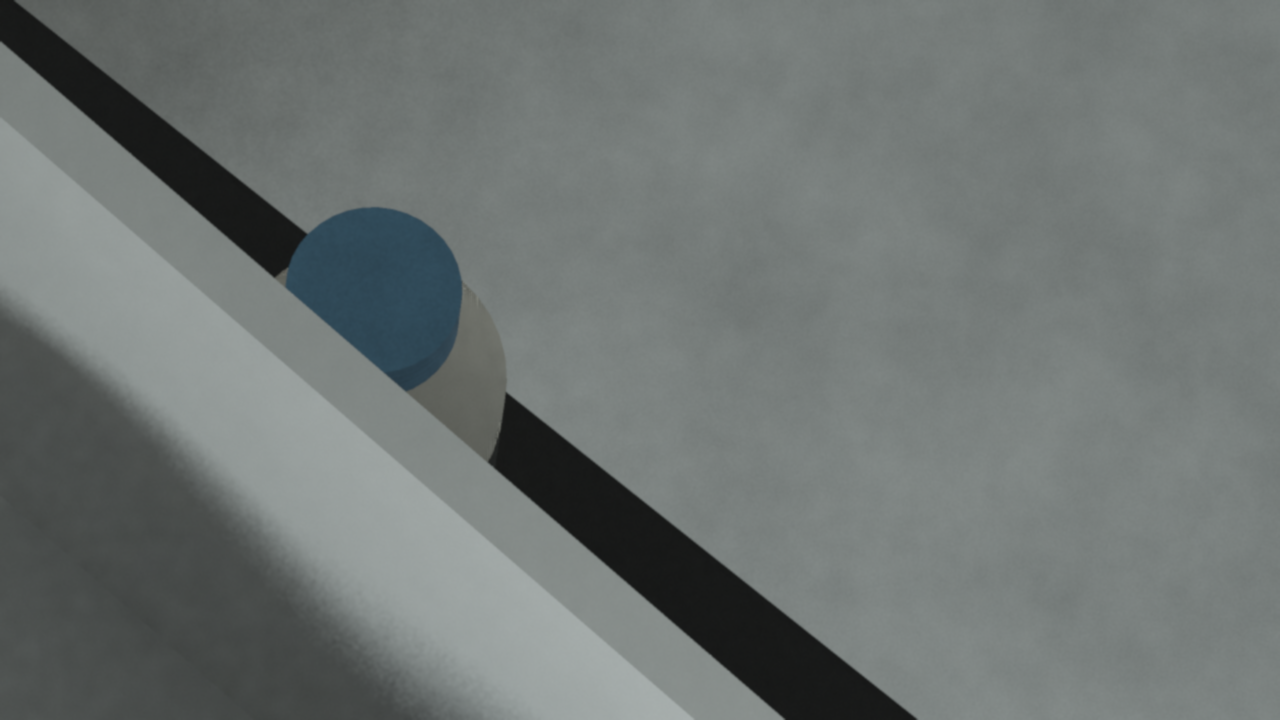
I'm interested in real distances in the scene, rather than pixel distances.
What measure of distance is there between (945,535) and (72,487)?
0.880 meters

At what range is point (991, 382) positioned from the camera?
5.921 feet

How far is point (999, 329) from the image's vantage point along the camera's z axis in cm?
181.2

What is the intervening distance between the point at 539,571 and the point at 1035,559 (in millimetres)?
1039

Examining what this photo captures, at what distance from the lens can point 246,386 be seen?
791 millimetres

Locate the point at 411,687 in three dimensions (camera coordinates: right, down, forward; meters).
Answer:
(-0.039, 0.056, 0.861)

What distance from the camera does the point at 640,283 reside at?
180.7cm

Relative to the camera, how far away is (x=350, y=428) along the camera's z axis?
0.766 metres

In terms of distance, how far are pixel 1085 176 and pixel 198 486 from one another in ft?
3.298

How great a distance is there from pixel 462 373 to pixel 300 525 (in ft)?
0.182

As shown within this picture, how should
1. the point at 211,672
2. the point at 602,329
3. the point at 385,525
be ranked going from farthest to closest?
the point at 602,329, the point at 211,672, the point at 385,525

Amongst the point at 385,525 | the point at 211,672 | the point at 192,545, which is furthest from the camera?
the point at 211,672

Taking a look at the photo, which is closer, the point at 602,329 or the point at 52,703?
the point at 52,703

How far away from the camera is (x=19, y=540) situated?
97.8 centimetres

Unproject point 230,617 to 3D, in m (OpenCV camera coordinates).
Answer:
(-0.075, 0.047, 0.919)

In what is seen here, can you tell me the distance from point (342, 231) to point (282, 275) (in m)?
0.042

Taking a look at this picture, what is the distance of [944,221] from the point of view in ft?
5.985

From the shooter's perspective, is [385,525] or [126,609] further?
[126,609]

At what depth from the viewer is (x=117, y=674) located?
0.971 m

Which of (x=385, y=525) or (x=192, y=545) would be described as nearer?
(x=385, y=525)

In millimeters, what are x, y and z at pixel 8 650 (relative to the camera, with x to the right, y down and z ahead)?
(-122, 56, 971)

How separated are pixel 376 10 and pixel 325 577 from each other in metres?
1.003

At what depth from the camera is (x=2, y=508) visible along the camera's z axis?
980 millimetres
